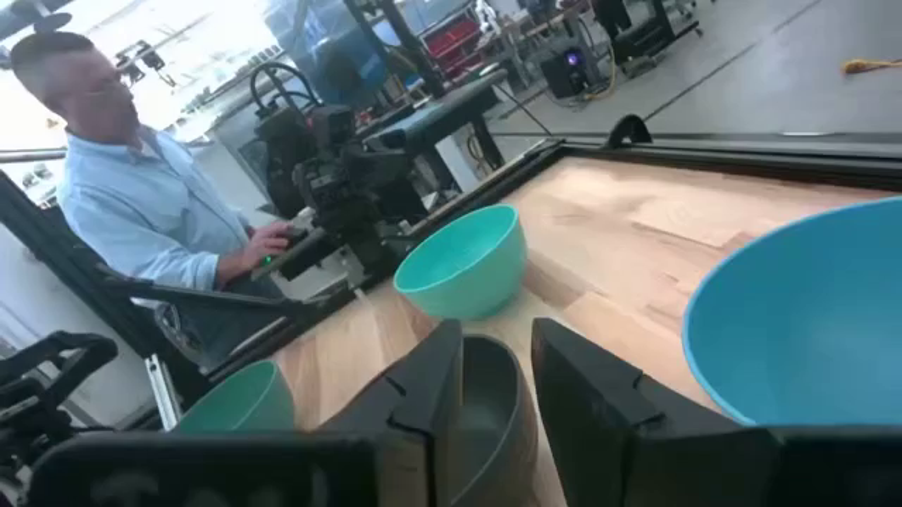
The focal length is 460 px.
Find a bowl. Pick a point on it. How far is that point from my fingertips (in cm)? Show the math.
Where the fingertips would meet: at (497, 333), depth ~ 10.9 cm
Bowl: at (458, 275), depth ~ 41.2 cm
Forward = object depth - fingertip depth = 41.2 - 10.9 = 30.3 cm
Right of the fingertips ~ -0.5 cm
Down from the fingertips ~ -0.1 cm
Distance = sqrt(forward**2 + right**2 + down**2) = sqrt(30.3**2 + (-0.5)**2 + (-0.1)**2) = 30.3 cm
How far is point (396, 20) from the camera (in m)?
1.433
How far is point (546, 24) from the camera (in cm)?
440.6
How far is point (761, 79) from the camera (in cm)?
276.6
